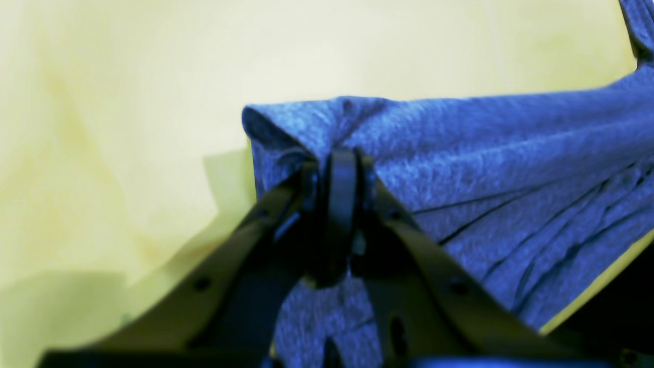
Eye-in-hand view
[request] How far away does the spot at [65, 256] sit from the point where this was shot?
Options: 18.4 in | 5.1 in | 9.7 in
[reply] 5.1 in
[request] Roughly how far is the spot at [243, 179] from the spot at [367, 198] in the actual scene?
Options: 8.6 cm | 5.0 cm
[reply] 8.6 cm
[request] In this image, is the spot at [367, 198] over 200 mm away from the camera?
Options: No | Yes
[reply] No
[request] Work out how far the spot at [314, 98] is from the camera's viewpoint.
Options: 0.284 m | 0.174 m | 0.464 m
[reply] 0.174 m
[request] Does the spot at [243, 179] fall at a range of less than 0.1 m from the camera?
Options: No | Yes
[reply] No
